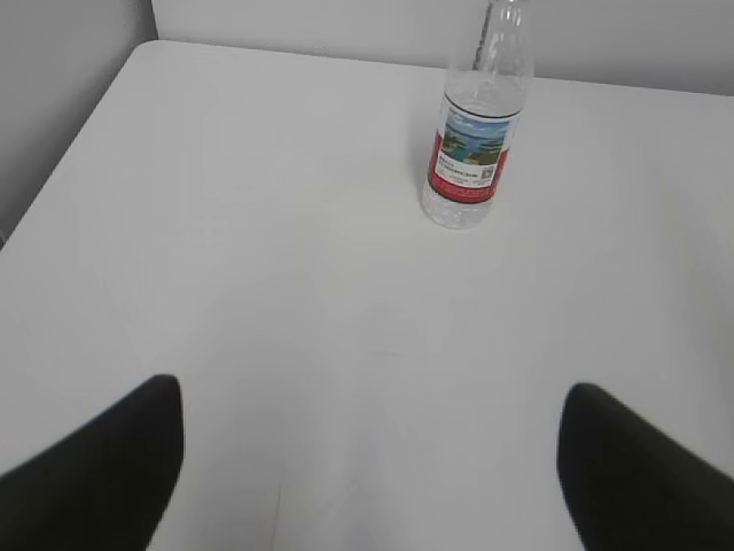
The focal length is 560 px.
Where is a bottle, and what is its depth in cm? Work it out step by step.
Location: (473, 138)
Endpoints: (443, 101), (516, 122)
Size in pixels = √((516 - 443)² + (122 - 101)²) = 76 px
Real size ≈ 5.8 cm
Depth = focal length · real size / size in pixels = 560 · 5.8 / 76 = 42.7 cm
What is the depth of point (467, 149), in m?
0.439
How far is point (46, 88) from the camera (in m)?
0.567
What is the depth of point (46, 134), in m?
0.578
